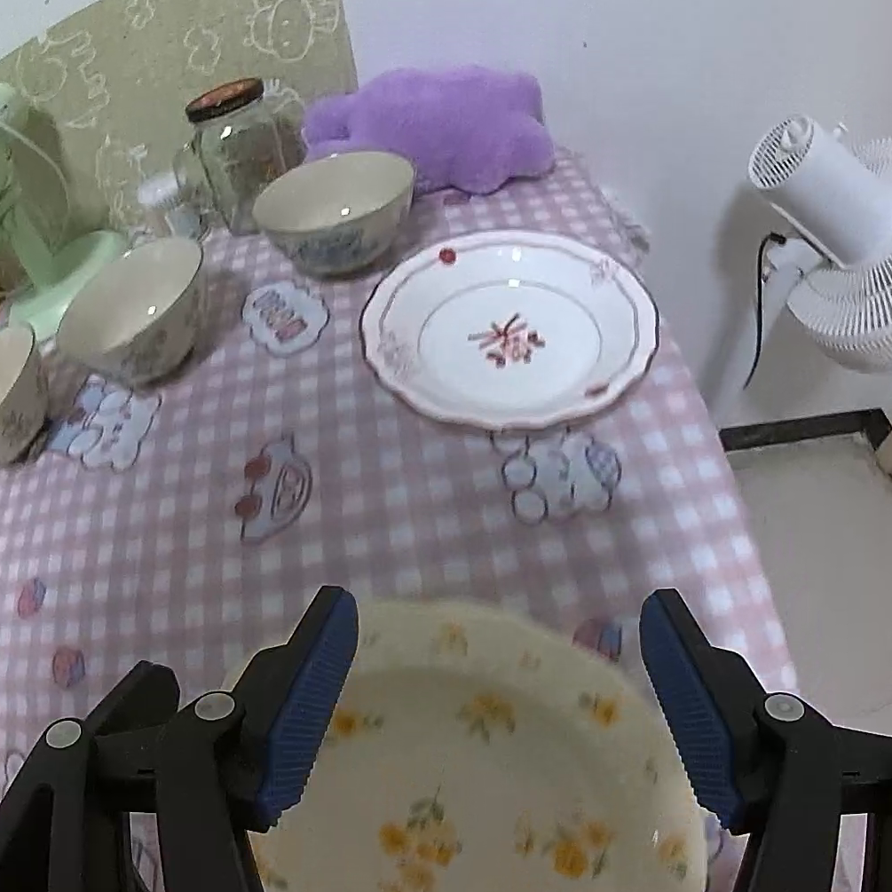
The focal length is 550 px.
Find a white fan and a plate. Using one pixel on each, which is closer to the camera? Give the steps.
White fan: pixel (888, 273), depth ≈ 41.2 cm
Plate: pixel (489, 329), depth ≈ 34.6 cm
Comparison: 34.6 < 41.2
Answer: plate
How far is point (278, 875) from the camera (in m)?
0.16
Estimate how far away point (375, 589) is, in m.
0.26
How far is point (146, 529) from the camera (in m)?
0.28
